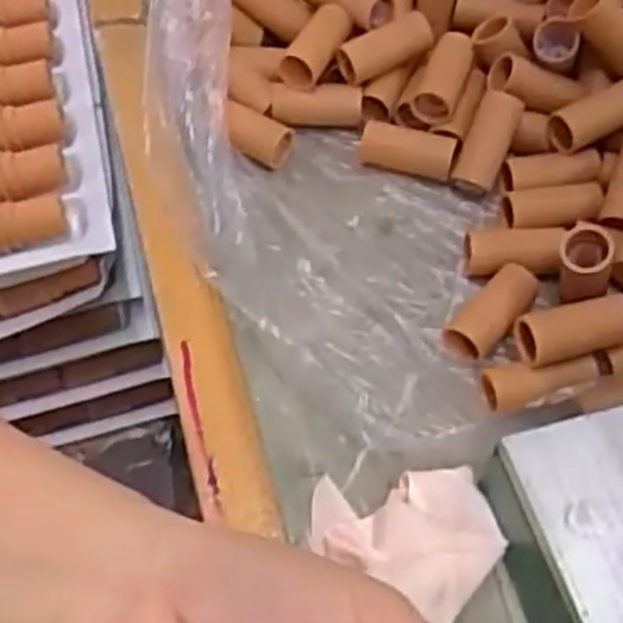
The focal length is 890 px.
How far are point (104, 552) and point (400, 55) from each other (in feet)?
1.031

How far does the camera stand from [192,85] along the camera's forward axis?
41.9 centimetres

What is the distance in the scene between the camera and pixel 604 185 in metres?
0.415

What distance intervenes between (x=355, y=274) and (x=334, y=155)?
0.074 m

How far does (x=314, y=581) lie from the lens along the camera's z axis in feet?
0.684

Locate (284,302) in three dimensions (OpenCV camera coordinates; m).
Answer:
(-0.012, -0.004, 0.400)

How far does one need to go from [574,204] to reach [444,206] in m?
0.061

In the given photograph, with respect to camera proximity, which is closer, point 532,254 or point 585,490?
point 585,490

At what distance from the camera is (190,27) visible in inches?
16.68

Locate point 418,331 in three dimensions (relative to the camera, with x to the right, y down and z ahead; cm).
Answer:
(4.7, 0.9, 39.1)

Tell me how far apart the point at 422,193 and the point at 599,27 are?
11.1 centimetres

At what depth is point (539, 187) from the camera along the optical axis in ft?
1.379

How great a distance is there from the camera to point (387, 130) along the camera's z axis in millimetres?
441

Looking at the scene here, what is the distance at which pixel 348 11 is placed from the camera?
1.492 ft

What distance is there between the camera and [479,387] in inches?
14.87

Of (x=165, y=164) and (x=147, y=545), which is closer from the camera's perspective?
(x=147, y=545)

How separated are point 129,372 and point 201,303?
199mm

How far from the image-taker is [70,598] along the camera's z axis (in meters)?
0.211

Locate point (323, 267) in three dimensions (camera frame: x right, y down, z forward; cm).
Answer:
(0.6, -2.0, 41.0)

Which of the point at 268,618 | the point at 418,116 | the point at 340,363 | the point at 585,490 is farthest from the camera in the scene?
the point at 418,116

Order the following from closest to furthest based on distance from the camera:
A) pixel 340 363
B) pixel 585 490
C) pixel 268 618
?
pixel 268 618 < pixel 585 490 < pixel 340 363

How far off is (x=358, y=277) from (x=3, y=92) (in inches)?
8.52

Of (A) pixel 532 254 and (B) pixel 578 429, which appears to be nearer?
(B) pixel 578 429
